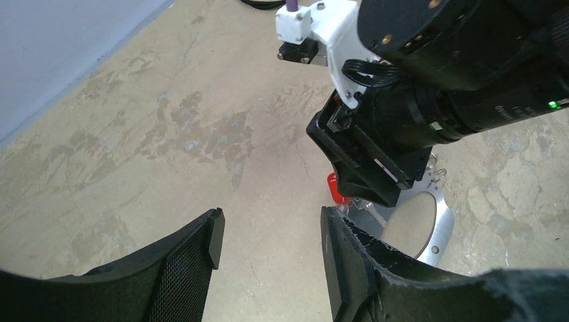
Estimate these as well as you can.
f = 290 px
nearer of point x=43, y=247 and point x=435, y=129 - point x=435, y=129
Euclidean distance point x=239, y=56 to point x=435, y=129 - 36 cm
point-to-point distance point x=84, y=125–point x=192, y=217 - 24 cm
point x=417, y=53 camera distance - 12 cm
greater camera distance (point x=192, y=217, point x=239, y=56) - point x=239, y=56
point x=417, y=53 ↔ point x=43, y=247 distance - 50 cm
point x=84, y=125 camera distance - 45 cm
